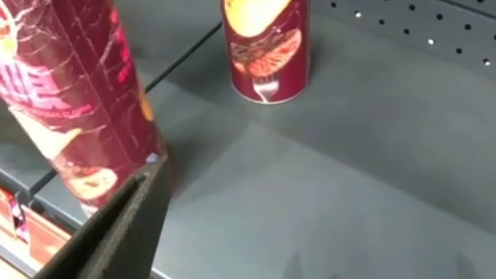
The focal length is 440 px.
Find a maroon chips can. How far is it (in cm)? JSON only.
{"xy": [266, 29], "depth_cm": 28.9}
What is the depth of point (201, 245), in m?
0.277
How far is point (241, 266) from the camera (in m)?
0.270
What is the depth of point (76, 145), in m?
0.203
